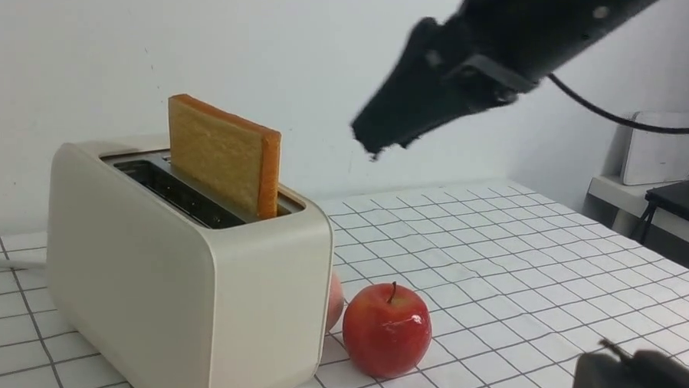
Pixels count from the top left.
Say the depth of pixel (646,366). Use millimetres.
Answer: 106
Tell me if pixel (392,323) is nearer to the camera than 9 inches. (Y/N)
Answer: N
